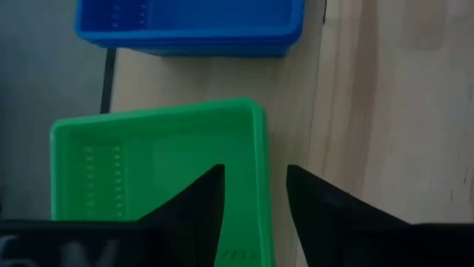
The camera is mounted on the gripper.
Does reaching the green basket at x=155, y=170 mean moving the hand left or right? Left.
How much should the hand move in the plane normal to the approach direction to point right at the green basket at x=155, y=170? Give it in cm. 8.2 centimetres to the left and 4.3 centimetres down.
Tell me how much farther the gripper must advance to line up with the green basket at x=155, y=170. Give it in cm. 8.6 centimetres.
